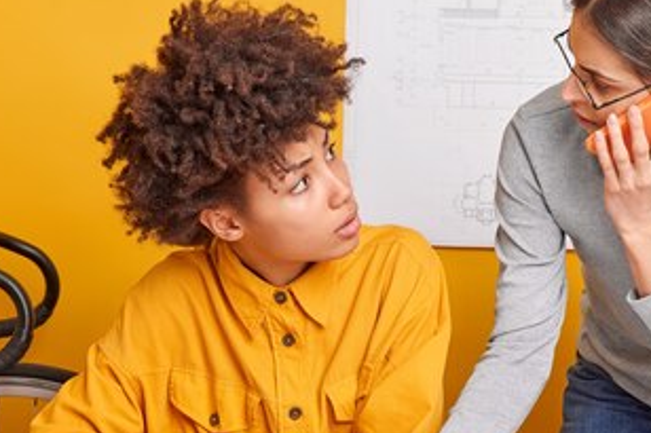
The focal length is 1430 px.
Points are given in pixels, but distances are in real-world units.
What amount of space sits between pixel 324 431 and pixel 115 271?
3.17 feet

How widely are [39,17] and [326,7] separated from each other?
546 millimetres

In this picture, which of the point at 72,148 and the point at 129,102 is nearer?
the point at 129,102

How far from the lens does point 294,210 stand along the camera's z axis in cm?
189

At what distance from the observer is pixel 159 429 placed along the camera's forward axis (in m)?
1.94

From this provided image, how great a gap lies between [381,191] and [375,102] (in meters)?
0.17

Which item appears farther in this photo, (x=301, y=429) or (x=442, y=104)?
(x=442, y=104)

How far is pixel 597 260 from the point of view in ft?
6.51

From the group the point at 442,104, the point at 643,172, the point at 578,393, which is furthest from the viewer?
the point at 442,104

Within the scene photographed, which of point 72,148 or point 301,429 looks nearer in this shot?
point 301,429

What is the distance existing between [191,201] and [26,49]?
3.06ft

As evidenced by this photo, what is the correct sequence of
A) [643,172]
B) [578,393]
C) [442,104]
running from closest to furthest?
[643,172] → [578,393] → [442,104]

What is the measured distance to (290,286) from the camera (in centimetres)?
195

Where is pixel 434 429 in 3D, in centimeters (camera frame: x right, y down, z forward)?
(14, 28, 188)

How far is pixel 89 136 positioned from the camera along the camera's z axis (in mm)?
2764

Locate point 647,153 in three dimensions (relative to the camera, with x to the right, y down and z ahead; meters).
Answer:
(0.41, -0.08, 1.79)

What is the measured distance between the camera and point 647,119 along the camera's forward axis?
5.92ft

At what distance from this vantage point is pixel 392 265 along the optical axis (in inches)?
78.7

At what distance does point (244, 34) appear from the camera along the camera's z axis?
1942 millimetres

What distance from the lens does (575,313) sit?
2790 mm

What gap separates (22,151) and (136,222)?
809 millimetres

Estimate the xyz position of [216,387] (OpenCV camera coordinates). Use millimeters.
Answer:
(-149, 234, 1954)

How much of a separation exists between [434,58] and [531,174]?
811 millimetres
